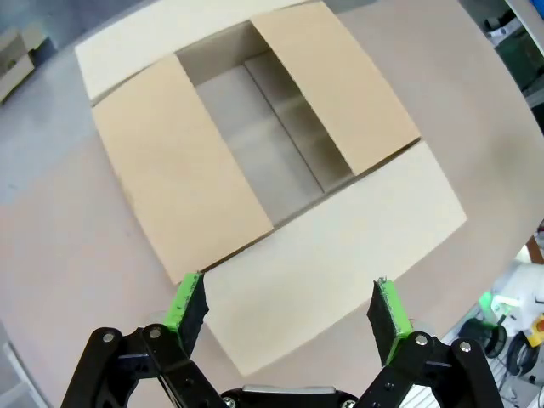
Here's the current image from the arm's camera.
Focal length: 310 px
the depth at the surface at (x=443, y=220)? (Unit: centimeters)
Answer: 41.6
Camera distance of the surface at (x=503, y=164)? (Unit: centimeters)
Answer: 62.2
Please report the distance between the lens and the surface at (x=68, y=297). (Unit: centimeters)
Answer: 38.0
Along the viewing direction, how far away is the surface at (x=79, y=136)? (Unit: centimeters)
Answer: 41.6
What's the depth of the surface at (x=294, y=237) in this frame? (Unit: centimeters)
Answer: 36.6
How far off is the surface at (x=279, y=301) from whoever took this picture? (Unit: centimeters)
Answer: 35.0
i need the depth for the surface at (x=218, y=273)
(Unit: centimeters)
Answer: 33.7
